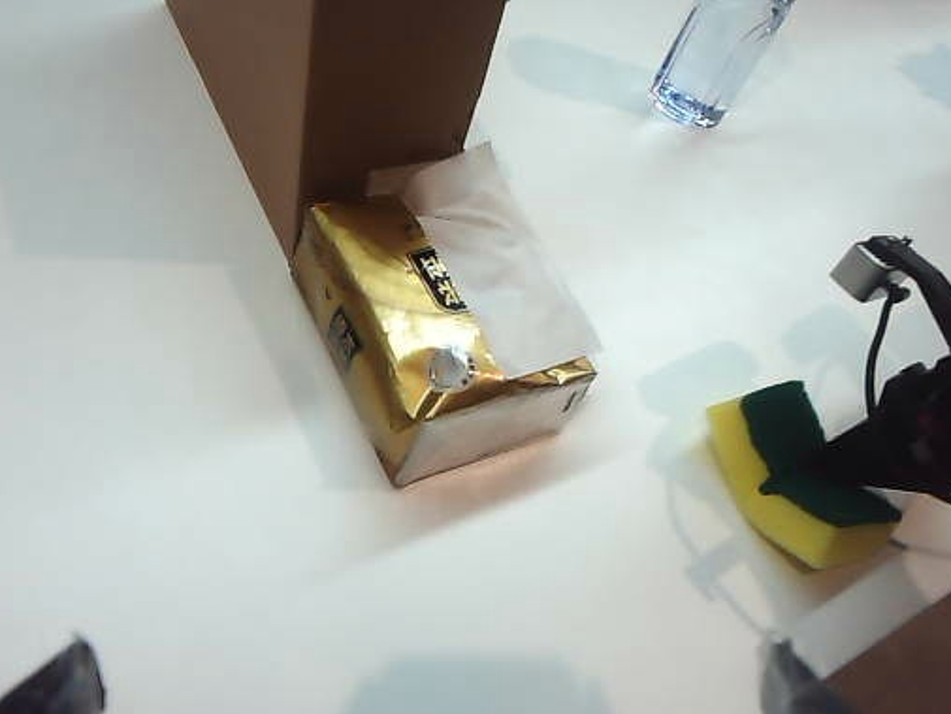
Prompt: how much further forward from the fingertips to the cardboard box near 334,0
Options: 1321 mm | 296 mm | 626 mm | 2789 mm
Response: 296 mm

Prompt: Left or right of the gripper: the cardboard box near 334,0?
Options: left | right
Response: left

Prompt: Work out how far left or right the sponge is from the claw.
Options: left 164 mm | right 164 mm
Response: right 164 mm

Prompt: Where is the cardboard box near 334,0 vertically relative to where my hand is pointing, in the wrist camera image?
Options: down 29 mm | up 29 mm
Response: up 29 mm

